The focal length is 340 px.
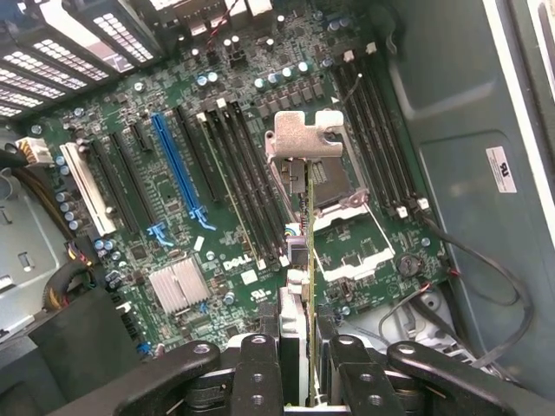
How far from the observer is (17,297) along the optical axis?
0.239 metres

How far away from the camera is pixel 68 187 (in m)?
0.309

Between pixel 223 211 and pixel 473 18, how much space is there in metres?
0.230

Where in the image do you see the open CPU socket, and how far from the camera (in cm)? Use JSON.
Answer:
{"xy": [350, 238], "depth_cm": 32.3}

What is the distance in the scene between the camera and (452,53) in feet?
0.718

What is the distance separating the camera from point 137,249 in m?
0.318

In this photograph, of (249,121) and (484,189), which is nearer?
(484,189)

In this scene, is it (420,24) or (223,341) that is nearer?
(420,24)

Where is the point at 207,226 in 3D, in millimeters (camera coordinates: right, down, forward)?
(-62, 13, 306)

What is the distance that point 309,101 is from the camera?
1.001ft

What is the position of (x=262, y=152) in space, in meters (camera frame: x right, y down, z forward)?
(-0.013, -0.054, 0.310)

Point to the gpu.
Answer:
(310, 250)

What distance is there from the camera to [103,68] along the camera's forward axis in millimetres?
271

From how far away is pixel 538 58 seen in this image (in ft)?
0.532

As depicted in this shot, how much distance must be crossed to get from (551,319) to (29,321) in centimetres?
34.9

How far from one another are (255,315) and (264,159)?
149mm

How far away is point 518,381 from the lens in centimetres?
29.2

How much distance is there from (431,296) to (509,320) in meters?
0.089
